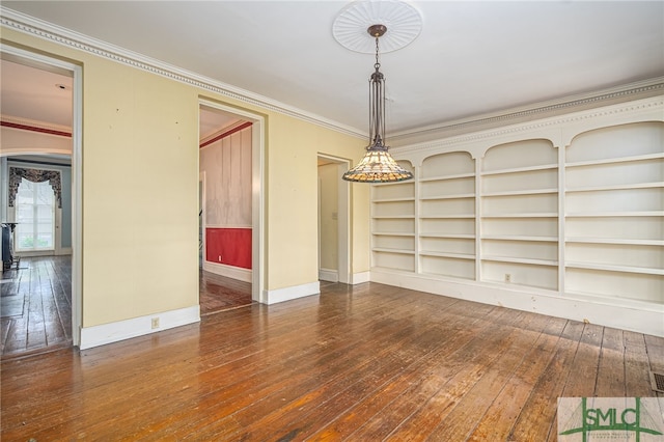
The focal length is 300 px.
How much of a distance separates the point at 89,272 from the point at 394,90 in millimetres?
3941

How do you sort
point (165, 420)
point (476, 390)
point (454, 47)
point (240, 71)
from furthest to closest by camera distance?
point (240, 71) → point (454, 47) → point (476, 390) → point (165, 420)

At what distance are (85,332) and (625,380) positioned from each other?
15.0 feet

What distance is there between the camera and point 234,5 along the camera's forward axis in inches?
90.4

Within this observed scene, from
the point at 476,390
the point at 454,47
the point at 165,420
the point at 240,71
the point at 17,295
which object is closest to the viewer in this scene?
the point at 165,420

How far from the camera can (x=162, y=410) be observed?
187 centimetres

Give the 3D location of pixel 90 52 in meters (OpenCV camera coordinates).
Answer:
(-2.28, -1.59, 2.80)

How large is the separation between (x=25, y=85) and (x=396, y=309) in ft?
18.6

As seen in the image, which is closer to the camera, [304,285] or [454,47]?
[454,47]

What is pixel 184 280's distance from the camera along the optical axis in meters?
3.43

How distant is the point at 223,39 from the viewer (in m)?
2.75

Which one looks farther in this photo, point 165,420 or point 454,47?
point 454,47

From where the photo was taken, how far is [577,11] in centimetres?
235

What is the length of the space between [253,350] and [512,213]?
12.9 ft

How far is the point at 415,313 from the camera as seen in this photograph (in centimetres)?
388

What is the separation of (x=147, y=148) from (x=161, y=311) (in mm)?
1765

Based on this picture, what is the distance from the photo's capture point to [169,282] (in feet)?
10.9

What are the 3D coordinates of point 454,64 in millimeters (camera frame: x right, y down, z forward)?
(1322, -1679, 3182)

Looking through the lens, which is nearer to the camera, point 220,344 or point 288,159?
point 220,344

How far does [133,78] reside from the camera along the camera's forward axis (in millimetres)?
3055

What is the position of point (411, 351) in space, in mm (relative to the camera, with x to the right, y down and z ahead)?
(740, 1214, 2758)

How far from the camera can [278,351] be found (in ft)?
8.99

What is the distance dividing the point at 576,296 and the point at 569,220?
970mm
